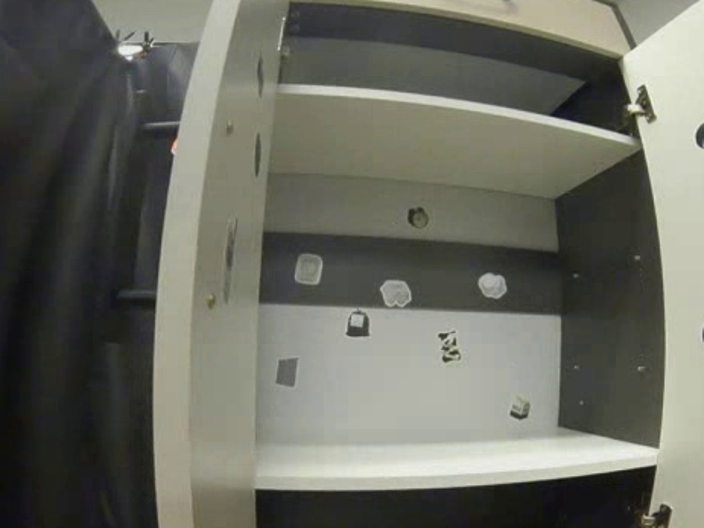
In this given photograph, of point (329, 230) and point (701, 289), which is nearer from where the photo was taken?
point (701, 289)

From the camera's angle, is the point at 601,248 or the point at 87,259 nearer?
the point at 601,248

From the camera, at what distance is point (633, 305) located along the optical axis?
526 mm

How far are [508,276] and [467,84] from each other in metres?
0.348

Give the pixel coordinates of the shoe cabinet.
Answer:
(441, 461)

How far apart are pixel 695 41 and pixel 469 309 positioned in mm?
529

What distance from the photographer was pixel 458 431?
2.113 ft

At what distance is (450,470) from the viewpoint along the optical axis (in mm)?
404

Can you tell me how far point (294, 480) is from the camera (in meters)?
0.370

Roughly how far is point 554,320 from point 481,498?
320mm

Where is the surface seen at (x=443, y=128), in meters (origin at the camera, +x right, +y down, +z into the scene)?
(0.110, -0.190, 0.568)

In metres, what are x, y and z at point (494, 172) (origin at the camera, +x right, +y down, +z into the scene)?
(0.204, -0.154, 0.672)

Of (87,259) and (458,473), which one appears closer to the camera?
(458,473)

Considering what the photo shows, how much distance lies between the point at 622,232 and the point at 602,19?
1.283 ft

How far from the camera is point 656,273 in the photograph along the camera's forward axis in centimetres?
49.0

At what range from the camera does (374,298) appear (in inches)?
26.29

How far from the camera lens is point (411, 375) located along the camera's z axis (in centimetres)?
65.4

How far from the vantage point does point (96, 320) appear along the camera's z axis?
2.864ft
